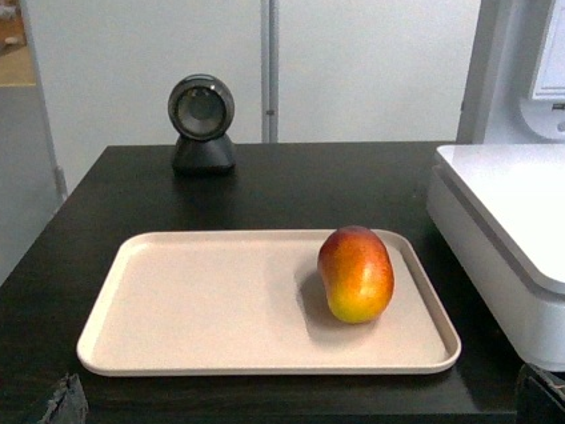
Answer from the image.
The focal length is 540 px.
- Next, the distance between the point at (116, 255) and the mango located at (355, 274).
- 27.1 cm
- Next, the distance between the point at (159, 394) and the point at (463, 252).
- 30.2 cm
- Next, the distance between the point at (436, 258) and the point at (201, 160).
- 35.9 cm
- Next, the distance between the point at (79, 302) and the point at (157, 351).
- 11.4 cm
